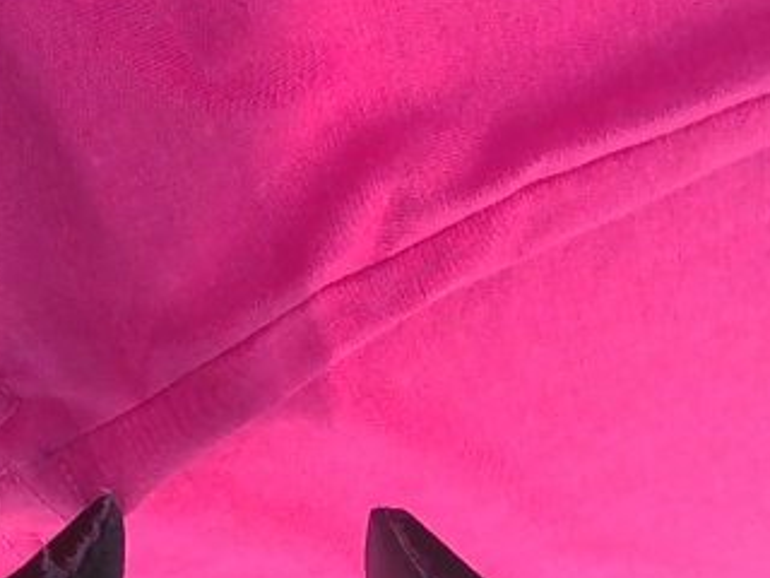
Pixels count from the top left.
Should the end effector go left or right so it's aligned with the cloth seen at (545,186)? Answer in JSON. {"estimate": "right"}
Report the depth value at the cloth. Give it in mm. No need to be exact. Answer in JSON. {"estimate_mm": 153}
